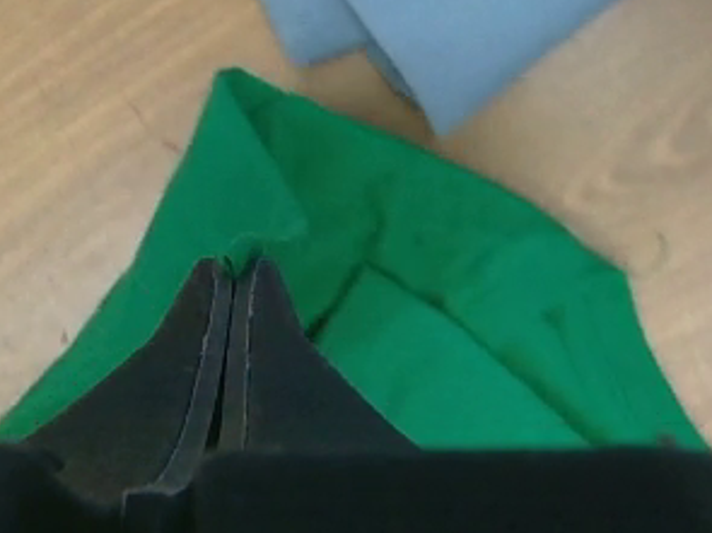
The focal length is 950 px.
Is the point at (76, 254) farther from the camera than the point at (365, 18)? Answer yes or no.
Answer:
Yes.
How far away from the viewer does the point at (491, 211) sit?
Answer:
Roughly 32.1 cm.
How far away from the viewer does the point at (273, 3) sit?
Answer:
Roughly 30.5 cm.
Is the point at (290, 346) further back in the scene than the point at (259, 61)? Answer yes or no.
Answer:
No.
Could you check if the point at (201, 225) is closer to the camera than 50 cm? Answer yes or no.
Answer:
Yes.
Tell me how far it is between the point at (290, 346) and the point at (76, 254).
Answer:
Roughly 25.9 cm.
